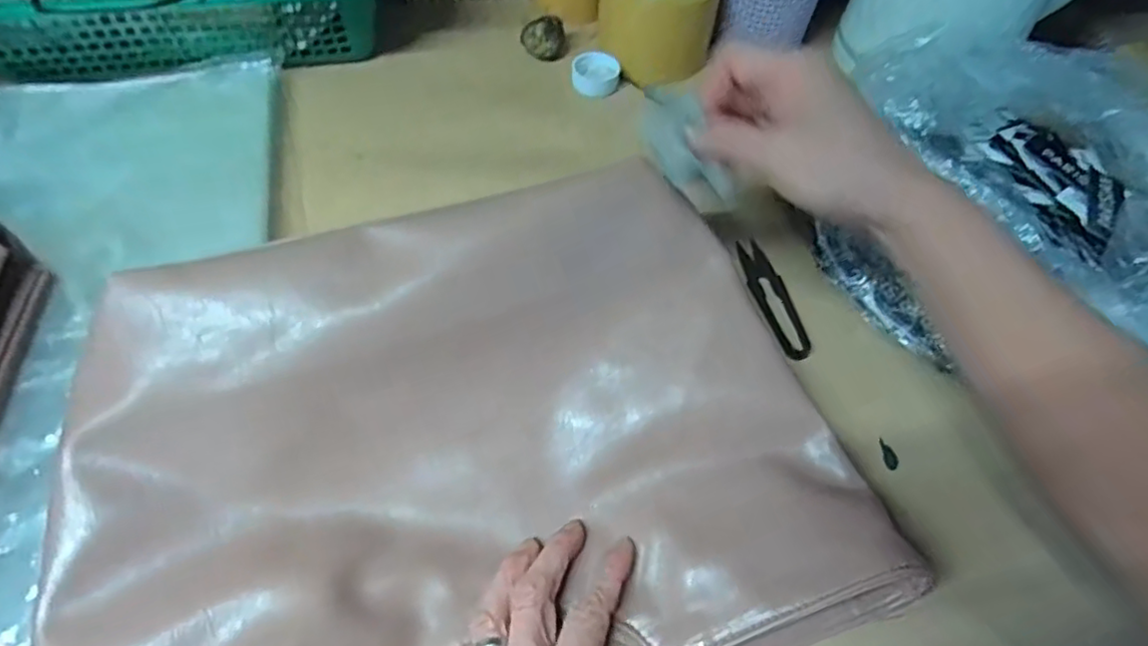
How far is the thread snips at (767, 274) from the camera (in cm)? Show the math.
Edge pixels: (740, 241), (805, 359)
Real span ≈ 9.2 cm
Span in pixels = sqrt((805 - 740)^2 + (359 - 241)^2) = 135 px
Focal length ≈ 630 px
Depth = focal length * real span / span in pixels = 630 * 9.2 / 135 = 42.9 cm
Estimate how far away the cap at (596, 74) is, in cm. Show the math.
Edge pixels: (570, 74), (621, 74)
Real span ≈ 4.4 cm
Span in pixels = 621 - 570 = 51 px
Depth = focal length * real span / span in pixels = 630 * 4.4 / 51 = 54.4 cm
